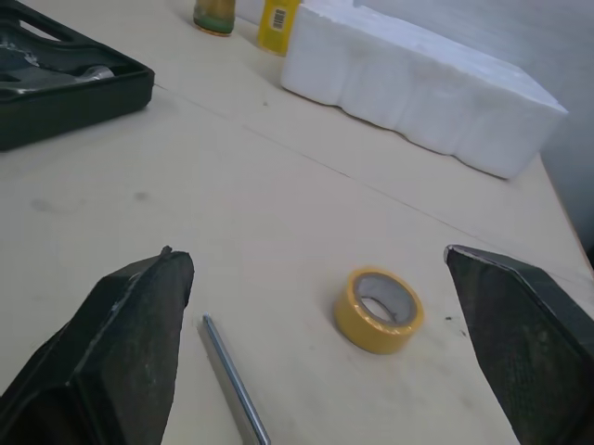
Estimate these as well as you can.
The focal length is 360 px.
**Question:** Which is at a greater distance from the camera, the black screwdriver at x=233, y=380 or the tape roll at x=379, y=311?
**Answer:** the tape roll

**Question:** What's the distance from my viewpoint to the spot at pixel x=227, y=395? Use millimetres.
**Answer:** about 147 mm

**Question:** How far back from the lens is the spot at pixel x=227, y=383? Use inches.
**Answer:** about 5.9 in

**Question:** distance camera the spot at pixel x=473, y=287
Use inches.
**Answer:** about 3.4 in

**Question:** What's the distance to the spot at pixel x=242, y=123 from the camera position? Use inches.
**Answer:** about 13.5 in

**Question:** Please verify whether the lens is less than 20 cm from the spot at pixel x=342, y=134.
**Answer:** no

